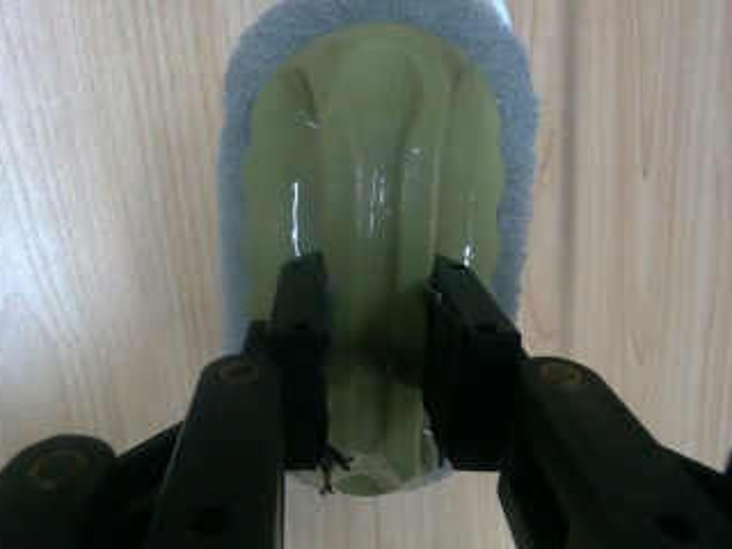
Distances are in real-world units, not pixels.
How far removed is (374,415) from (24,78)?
0.153m

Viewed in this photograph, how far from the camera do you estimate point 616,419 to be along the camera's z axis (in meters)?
0.064

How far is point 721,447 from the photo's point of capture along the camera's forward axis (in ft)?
1.054

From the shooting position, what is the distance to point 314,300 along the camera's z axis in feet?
0.276

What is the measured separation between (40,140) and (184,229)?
5.4 cm

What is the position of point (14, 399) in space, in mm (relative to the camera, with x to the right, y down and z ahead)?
(-124, 44, 164)

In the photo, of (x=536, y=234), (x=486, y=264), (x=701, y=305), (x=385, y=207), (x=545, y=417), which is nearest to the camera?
(x=545, y=417)

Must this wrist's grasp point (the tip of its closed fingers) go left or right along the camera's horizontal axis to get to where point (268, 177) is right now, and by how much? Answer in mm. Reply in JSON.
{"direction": "left", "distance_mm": 19}

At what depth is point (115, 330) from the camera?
0.173 meters

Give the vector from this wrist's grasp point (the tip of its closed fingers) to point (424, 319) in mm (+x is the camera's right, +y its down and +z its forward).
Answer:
(12, 2, -17)

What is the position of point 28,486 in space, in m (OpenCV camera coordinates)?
(-0.037, 0.023, 0.051)

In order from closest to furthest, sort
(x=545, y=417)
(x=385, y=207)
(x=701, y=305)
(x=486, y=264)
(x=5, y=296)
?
(x=545, y=417), (x=385, y=207), (x=486, y=264), (x=5, y=296), (x=701, y=305)

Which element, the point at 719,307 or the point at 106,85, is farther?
the point at 719,307

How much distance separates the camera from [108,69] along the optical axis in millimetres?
159

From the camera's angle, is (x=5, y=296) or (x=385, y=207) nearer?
(x=385, y=207)

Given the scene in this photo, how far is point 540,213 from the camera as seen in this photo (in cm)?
23.7

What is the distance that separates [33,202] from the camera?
15.6 centimetres

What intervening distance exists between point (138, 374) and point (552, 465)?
160 millimetres

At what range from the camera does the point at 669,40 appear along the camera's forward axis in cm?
24.6

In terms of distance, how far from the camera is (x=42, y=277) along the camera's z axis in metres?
0.161

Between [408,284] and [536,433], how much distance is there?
0.036 metres

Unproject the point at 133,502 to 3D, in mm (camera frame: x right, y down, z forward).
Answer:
(-29, 29, 60)

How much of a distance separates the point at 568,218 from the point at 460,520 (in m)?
0.158

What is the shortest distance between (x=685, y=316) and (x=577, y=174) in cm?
11.3

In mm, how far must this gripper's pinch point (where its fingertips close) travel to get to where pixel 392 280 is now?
21

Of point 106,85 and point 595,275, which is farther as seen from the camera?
point 595,275

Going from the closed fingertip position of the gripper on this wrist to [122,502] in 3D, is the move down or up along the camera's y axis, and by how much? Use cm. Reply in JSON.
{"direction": "down", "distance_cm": 2.2}
